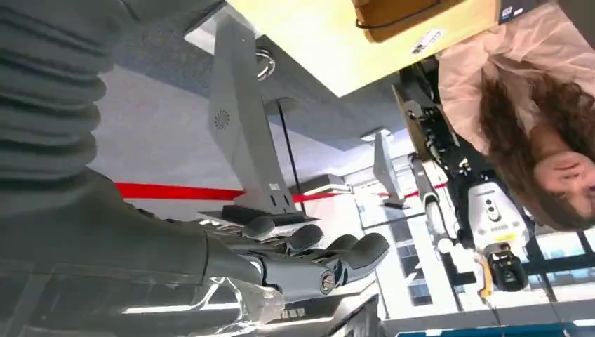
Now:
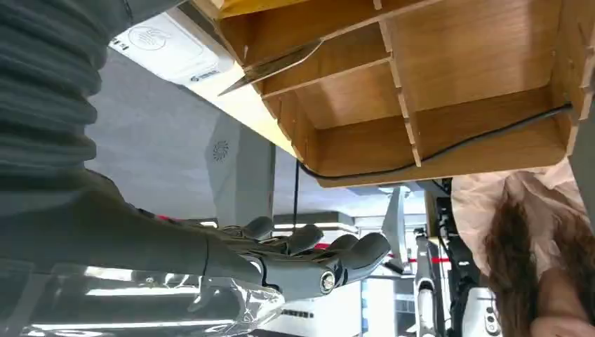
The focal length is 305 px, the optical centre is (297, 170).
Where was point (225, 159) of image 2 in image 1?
[229, 126]
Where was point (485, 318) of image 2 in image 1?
[486, 209]
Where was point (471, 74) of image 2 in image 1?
out of view
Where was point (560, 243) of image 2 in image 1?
[538, 101]
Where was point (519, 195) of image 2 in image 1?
[495, 76]
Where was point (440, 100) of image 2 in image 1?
out of view
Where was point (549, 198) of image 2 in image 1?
[520, 69]
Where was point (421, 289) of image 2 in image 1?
[427, 204]
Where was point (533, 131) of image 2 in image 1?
out of view
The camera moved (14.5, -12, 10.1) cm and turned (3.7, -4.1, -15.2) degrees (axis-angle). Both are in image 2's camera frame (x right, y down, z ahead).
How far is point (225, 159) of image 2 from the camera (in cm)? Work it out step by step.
Match in image 1: (229, 126)
Lens distortion: small
Corrected for the turn = (229, 126) rotated by (-3.7, 4.1, 15.2) degrees = (263, 133)
Parallax in x = 263 - 225 = 38 px
Pixels from centre = 263 - 297 = -34 px
Depth = (focal length · move right - pixels from centre · move ahead) / parallax = (305 · 14.5 - (-34) · 10.1) / 38 = (4422.5 - (-343.4)) / 38 = 4765.9 / 38 = 125.4 cm
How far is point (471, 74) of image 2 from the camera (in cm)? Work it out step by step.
Match in image 1: out of view, so can't triangulate
Estimated depth ≈ 23.1 cm
